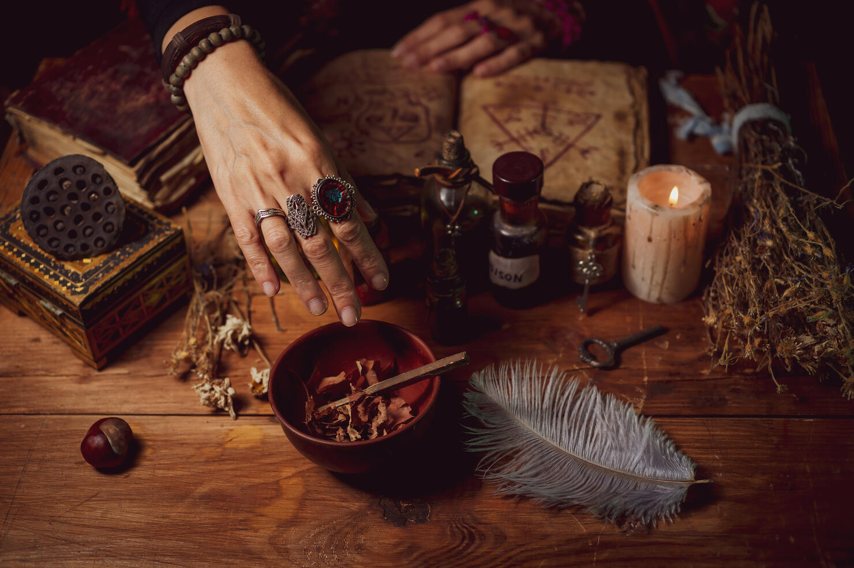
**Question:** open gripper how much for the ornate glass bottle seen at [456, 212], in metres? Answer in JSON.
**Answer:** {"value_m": 0.053}

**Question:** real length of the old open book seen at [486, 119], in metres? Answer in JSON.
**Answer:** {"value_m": 0.319}

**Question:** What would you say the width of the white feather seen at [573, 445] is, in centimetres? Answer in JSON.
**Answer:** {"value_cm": 8.8}

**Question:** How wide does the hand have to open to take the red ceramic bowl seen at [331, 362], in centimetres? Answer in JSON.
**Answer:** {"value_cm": 12.0}

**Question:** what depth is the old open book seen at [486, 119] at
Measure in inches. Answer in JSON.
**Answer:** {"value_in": 37.1}

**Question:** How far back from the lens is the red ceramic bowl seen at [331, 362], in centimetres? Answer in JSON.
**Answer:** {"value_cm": 74.7}

